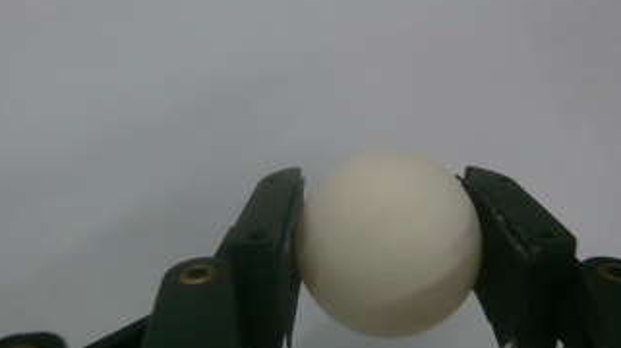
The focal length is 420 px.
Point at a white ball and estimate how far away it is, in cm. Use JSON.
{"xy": [389, 232], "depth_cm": 6.9}
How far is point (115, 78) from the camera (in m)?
0.20
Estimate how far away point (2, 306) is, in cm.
13.9
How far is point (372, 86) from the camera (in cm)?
22.6
